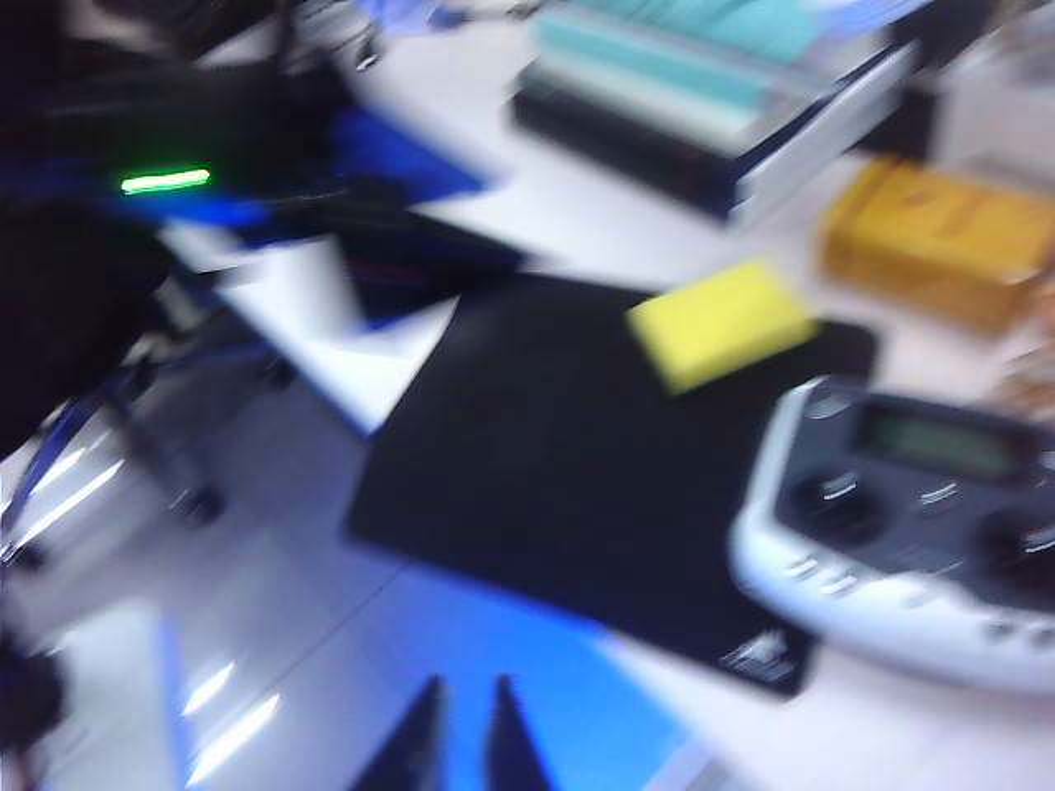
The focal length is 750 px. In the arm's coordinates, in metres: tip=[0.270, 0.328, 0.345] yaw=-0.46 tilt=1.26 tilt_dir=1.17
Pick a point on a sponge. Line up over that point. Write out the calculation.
Sponge: pixel (712, 328)
Going straight down, the gripper lands: below the image
Offset right in the image ≈ 0.069 m
Offset up in the image ≈ 0.329 m
Image right, in the arm's axes = (cos(yaw), sin(yaw)) = (cos(-0.46), sin(-0.46)) = (0.896, -0.444)
Image up, in the arm's axes = (-sin(yaw), cos(yaw)) = (0.444, 0.896)
Move = offset right · image right + offset up · image up = 0.069 · (0.896, -0.444) + 0.329 · (0.444, 0.896) = (0.208, 0.264) m
Target = tip + move = (0.270, 0.328) + (0.208, 0.264) = (0.478, 0.592) m
Distance to move = √(0.208² + 0.264²) = 0.336 m
Lined up already (within 0.02 m)? 0.336 ≥ 0.02, so no
